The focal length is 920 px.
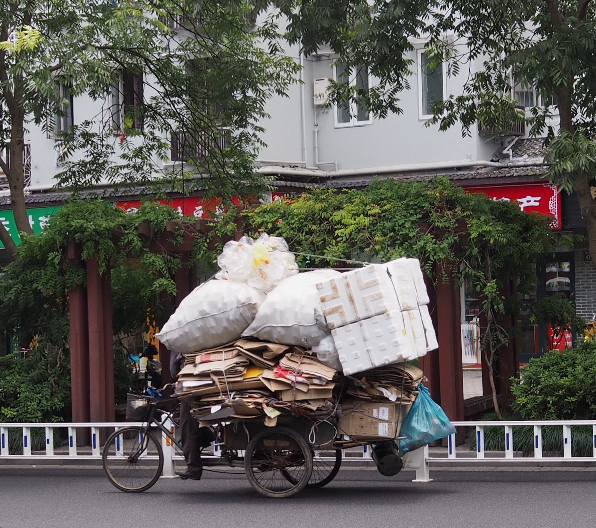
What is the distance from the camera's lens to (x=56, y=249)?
1254 cm

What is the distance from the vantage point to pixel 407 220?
11.4 metres

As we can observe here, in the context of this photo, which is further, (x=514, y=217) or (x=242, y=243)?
(x=514, y=217)

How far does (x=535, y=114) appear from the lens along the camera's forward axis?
1429 cm

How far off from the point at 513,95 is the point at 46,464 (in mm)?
15129

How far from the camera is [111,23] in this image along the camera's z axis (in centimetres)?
1241

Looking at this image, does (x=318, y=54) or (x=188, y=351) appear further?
(x=318, y=54)

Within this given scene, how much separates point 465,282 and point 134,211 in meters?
4.83

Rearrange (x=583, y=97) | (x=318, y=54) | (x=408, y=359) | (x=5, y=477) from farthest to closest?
1. (x=318, y=54)
2. (x=583, y=97)
3. (x=5, y=477)
4. (x=408, y=359)

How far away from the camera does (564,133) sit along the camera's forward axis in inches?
424

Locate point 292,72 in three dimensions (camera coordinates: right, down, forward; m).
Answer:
(-0.09, -3.26, 15.70)

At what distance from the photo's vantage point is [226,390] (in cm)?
841

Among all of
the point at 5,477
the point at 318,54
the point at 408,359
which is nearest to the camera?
the point at 408,359

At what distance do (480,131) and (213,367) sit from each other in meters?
14.5

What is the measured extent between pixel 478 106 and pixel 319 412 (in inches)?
311

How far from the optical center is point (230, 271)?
352 inches

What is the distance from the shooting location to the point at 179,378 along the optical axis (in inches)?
340

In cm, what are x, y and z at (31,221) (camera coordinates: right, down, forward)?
(-667, -107, 2306)

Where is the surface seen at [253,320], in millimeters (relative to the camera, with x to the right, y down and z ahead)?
(-415, 525, 8617)

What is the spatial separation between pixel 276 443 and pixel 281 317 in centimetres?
121

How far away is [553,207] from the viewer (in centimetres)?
2017

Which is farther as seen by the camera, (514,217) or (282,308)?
(514,217)

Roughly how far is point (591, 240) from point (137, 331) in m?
7.31
